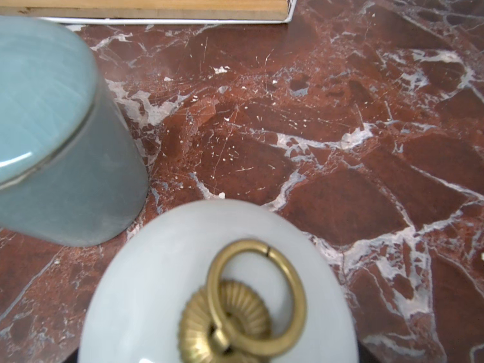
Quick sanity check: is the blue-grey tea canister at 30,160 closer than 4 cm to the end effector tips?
No.

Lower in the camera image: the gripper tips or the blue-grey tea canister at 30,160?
The gripper tips.

